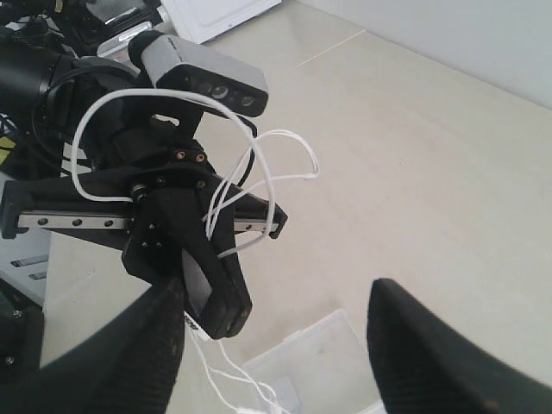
- extra depth of the spot at (298,129) over the spot at (504,385): 25.1 in.
- deeper of the spot at (418,290) and the spot at (350,161): The spot at (350,161).
- straight-line distance the spot at (298,129) to the spot at (482,97): 10.8 in.
